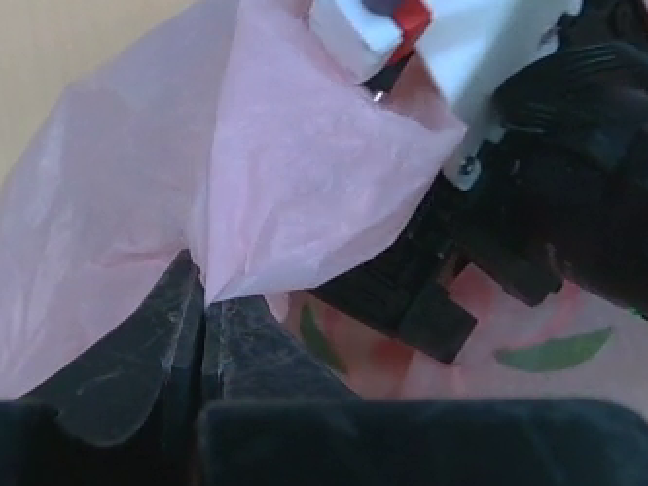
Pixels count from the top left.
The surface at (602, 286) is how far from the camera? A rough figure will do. 21 centimetres
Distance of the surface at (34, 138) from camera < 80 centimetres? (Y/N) Y
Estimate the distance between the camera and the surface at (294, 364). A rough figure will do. 9 centimetres
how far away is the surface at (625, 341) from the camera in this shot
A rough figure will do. 34 centimetres
